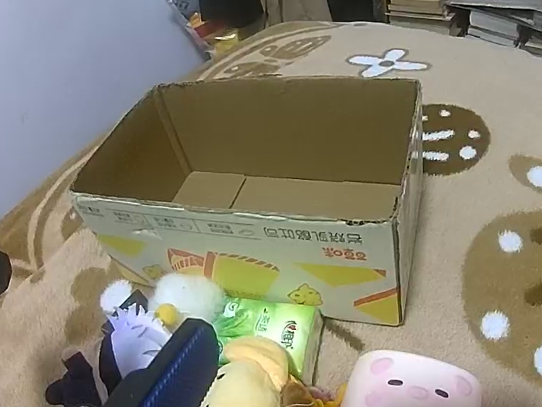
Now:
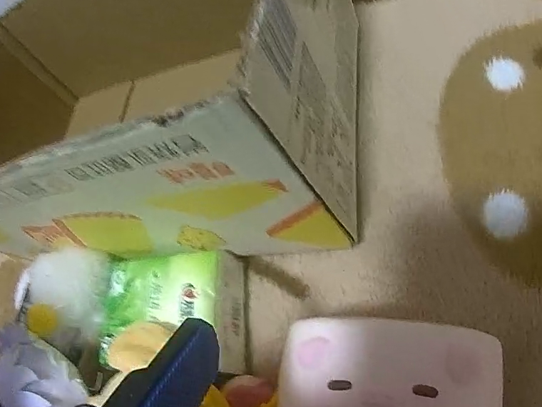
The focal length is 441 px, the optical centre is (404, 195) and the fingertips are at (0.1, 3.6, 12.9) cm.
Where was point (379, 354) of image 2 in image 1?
[420, 370]
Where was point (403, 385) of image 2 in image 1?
[430, 387]
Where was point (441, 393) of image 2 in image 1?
[450, 397]
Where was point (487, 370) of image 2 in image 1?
[475, 396]
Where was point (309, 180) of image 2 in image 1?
[399, 275]
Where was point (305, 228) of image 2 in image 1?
[378, 305]
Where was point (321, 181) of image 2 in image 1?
[401, 278]
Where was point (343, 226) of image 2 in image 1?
[400, 310]
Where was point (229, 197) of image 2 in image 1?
[348, 273]
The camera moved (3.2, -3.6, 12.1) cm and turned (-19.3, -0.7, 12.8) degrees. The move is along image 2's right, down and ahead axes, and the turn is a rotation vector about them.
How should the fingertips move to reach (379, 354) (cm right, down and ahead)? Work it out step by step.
Same point in image 1: (420, 370)
Lens distortion: small
Corrected for the turn = (420, 370) rotated by (19.3, 0.7, -12.8) degrees = (444, 207)
Disparity in y = 207 - 354 = -147 px
Pixels from centre = 207 - 195 = 12 px
Depth = (focal length * move down - pixels from centre * move ahead) / disparity = (441 * (-3.6) - 12 * 12.1) / (-147) = (-1587.6 - 145.2) / (-147) = -1732.8 / (-147) = 11.8 cm
Right of the camera ≈ -0.7 cm
Down from the camera ≈ 4.5 cm
Offset = (right, down, depth) - fingertips = (-0.7, 4.5, 11.8) - (0.1, 3.6, 12.9) = (-0.8, 0.9, -1.1) cm
Between the fingers? yes
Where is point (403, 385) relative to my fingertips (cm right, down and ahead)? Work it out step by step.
Same point in image 1: (430, 387)
Lens distortion: large, but it has little effect on this depth
Corrected for the turn = (430, 387) rotated by (19.3, 0.7, -12.8) degrees = (456, 219)
Disparity in y = 219 - 385 = -166 px
Pixels from centre = 219 - 195 = 24 px
Depth = (focal length * move down - pixels from centre * move ahead) / disparity = (441 * (-3.6) - 24 * 12.1) / (-166) = (-1587.6 - 290.4) / (-166) = -1878 / (-166) = 11.3 cm
Right of the camera ≈ 0.0 cm
Down from the camera ≈ 5.2 cm
Offset = (right, down, depth) - fingertips = (0.0, 5.2, 11.3) - (0.1, 3.6, 12.9) = (-0.1, 1.6, -1.6) cm
Between the fingers? maybe
